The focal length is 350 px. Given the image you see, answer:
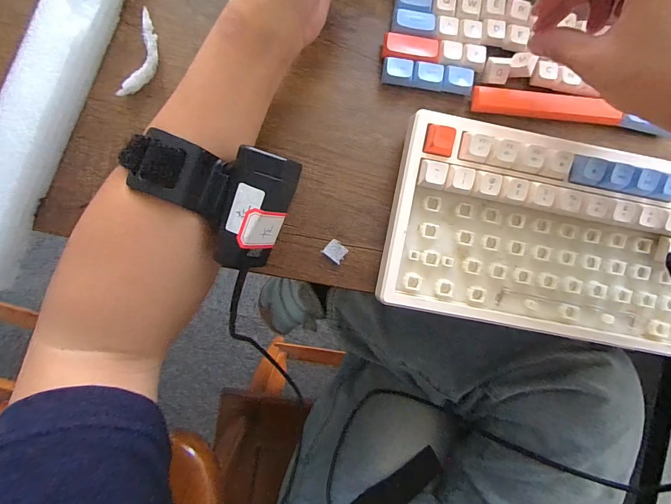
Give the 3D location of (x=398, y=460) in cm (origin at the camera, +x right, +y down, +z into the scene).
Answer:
(7.8, 25.6, 43.1)

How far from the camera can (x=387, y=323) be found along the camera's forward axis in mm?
472

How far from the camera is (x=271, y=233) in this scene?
210 mm

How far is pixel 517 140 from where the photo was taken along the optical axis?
0.237 meters

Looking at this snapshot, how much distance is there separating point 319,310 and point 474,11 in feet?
1.370

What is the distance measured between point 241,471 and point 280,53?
58.2 centimetres

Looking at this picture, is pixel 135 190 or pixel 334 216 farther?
pixel 334 216

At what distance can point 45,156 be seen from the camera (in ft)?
0.786

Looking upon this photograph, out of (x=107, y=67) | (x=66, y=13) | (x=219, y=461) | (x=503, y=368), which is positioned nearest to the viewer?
(x=66, y=13)

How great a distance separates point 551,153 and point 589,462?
30.5 cm

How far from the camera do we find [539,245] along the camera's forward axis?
251mm

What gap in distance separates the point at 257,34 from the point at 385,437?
17.46 inches

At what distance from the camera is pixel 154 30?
0.828 feet

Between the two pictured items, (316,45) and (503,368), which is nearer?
(316,45)

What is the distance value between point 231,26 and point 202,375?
98.4 cm

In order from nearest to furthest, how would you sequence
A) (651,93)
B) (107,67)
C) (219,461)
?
(651,93) < (107,67) < (219,461)

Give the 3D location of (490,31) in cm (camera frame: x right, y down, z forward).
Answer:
(11.6, -16.5, 26.3)

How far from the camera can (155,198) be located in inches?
7.71

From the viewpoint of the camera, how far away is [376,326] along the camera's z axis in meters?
0.486

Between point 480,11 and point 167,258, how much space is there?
0.926 feet

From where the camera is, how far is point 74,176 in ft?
0.849

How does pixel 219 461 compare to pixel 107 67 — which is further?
pixel 219 461

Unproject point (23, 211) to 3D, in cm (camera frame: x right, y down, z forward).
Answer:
(-21.5, -2.8, 24.1)
